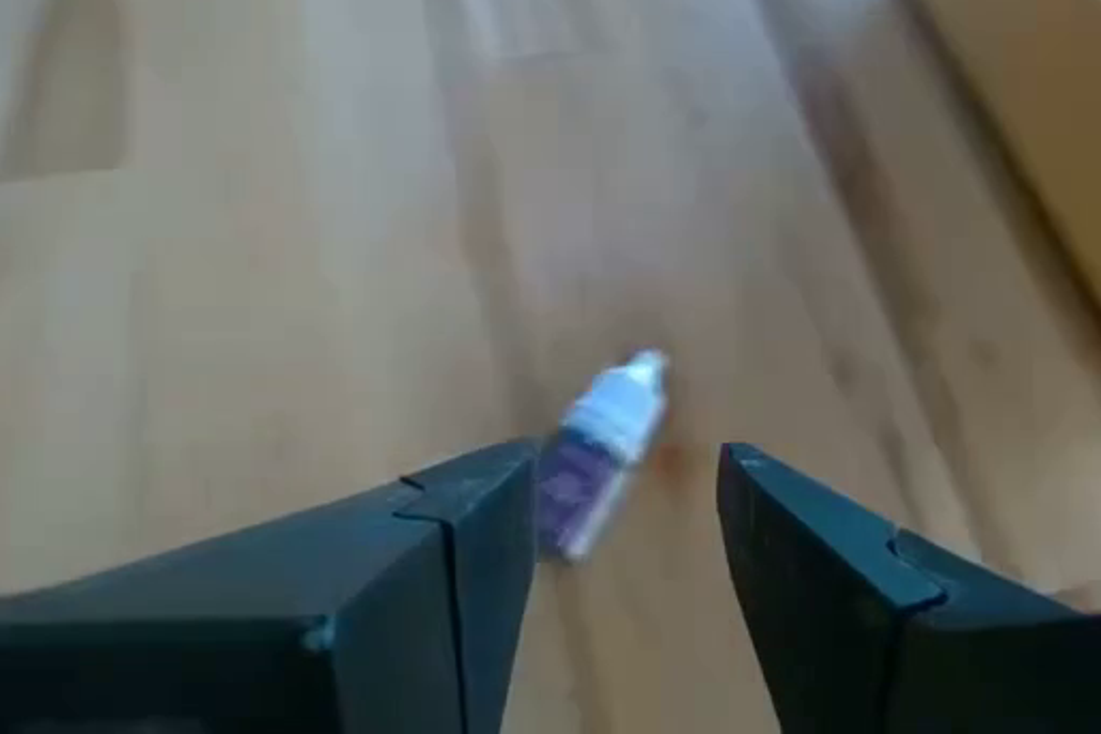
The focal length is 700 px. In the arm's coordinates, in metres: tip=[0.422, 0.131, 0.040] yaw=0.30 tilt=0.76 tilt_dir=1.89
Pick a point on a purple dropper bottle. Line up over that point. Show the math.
Purple dropper bottle: pixel (597, 452)
Going straight down, the gripper lands at: (623, 519)
Offset right in the picture ≈ -0.006 m
Offset up in the picture ≈ 0.011 m
Picture right, in the arm's axes = (cos(yaw), sin(yaw)) = (cos(0.30), sin(0.30)) = (0.955, 0.296)
Picture up, in the arm's axes = (-sin(yaw), cos(yaw)) = (-0.296, 0.955)
Move = offset right · picture right + offset up · picture up = -0.006 · (0.955, 0.296) + 0.011 · (-0.296, 0.955) = (-0.009, 0.009) m
New position = tip + move = (0.422, 0.131) + (-0.009, 0.009) = (0.413, 0.140) m
Length of the move = √((-0.009)² + 0.009²) = 0.013 m
Lined up before the move (within 0.02 m)? 0.013 < 0.02, so yes
